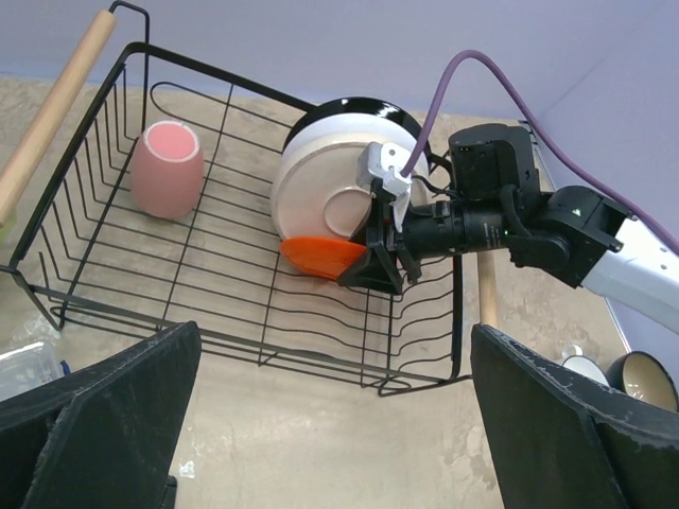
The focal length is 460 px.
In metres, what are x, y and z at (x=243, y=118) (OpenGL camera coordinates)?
(-0.149, 0.213, -0.720)

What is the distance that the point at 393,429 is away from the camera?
589 millimetres

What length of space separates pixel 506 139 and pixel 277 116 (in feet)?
1.50

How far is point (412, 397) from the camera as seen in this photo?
62.0 cm

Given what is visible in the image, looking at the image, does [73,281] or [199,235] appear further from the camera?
[199,235]

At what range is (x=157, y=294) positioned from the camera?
0.55 m

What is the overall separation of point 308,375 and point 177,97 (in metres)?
0.45

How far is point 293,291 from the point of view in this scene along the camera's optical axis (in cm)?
61.4

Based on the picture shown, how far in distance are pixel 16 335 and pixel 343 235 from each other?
379mm

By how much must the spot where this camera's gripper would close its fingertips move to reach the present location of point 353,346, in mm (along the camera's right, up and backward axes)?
(22, -98, -464)

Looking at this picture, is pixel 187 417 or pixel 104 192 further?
pixel 104 192

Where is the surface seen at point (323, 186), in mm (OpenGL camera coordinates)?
(-20, 84, -564)

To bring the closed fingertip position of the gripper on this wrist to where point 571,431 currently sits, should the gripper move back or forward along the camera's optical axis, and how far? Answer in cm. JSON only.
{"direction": "back", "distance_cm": 7.0}

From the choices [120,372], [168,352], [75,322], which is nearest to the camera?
[120,372]

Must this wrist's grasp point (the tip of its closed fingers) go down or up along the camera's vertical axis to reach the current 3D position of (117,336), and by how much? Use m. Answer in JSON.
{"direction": "down", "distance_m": 0.067}

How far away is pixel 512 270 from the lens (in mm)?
794

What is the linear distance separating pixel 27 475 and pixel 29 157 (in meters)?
0.37

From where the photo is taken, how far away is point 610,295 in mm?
386

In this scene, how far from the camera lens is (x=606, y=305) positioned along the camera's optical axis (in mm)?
847

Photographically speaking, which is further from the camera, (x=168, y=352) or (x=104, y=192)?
(x=104, y=192)

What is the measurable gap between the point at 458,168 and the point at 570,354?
510 millimetres

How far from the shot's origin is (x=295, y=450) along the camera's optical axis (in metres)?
0.54

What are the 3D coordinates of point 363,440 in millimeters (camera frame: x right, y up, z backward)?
(30, -233, -570)

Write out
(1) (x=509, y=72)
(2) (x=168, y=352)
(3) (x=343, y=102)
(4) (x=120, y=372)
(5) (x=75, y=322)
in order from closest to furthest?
(4) (x=120, y=372), (2) (x=168, y=352), (5) (x=75, y=322), (3) (x=343, y=102), (1) (x=509, y=72)

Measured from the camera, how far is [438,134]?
0.88m

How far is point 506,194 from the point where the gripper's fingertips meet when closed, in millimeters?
301

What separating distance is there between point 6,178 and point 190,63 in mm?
258
